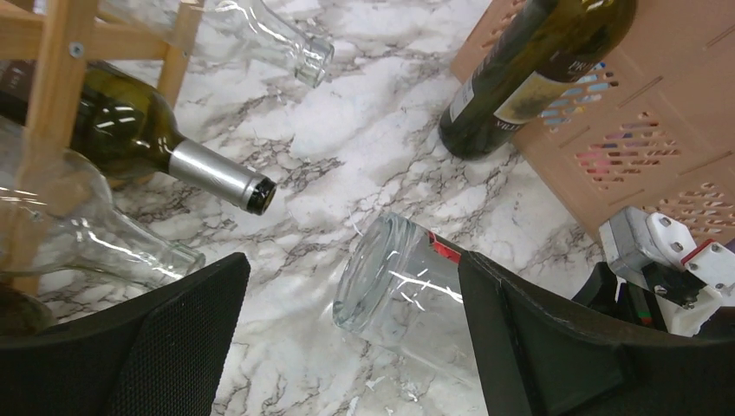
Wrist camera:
Would it be wrong to say the wine bottle located at [562, 34] is in the left half of the picture? -> Yes
If the wine rack located at [62, 38] had to be moved to sit on the centre marker, should it go right or left? -> Right
